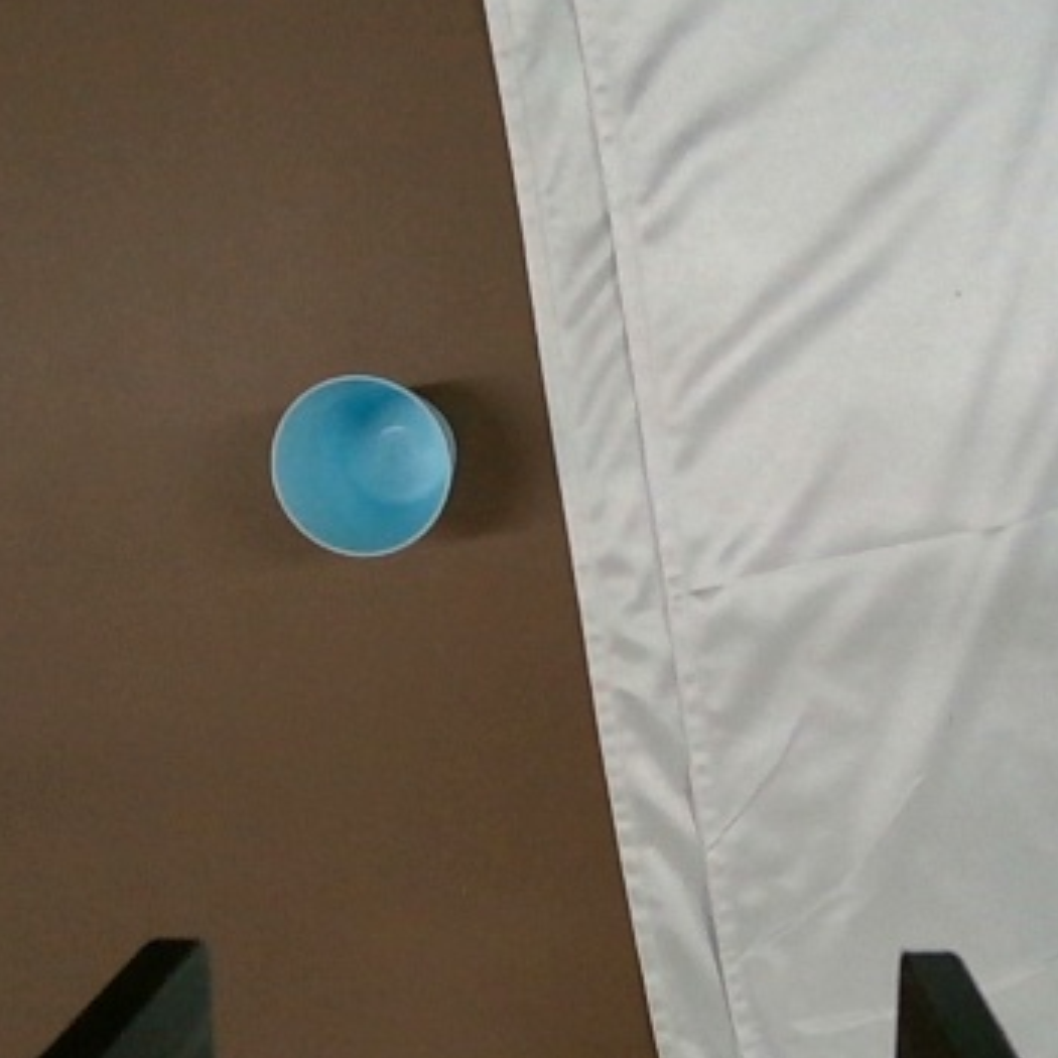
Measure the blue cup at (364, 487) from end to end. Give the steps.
Actual size ~ 8.5 cm
Endpoints: (364, 376), (364, 554)
Apparent size = 554 - 376 = 178 px
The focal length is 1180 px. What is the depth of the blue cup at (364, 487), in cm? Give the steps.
Distance from the camera = focal length * actual size / apparent size = 1180 * 8.5 / 178 = 56.3 cm
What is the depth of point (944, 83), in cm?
54.4
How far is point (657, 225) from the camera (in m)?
0.556
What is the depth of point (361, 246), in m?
0.560
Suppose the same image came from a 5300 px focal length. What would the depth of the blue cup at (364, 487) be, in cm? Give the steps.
Distance from the camera = focal length * actual size / apparent size = 5300 * 8.5 / 178 = 253.1 cm
